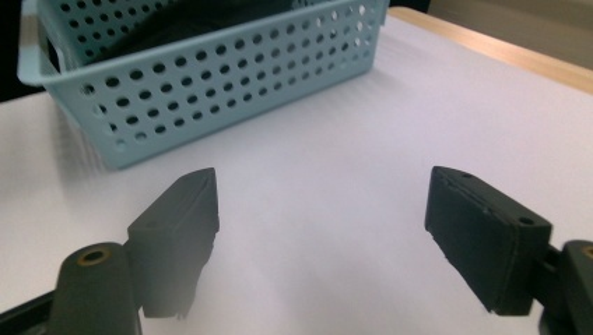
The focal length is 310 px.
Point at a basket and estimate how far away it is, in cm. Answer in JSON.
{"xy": [147, 101], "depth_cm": 21.4}
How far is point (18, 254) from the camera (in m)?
0.191
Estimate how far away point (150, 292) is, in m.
0.067
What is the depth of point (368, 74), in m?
0.323
